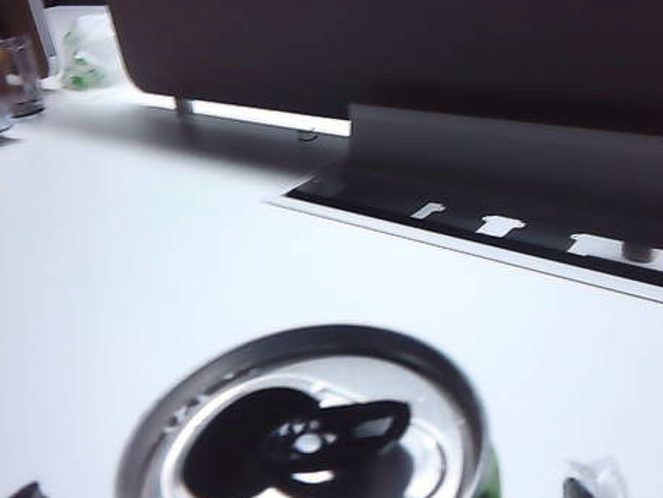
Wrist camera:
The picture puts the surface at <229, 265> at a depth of 46 centimetres.
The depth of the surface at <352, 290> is 41 centimetres.
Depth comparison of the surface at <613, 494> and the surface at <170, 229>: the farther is the surface at <170, 229>.
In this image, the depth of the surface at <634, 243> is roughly 41 centimetres.
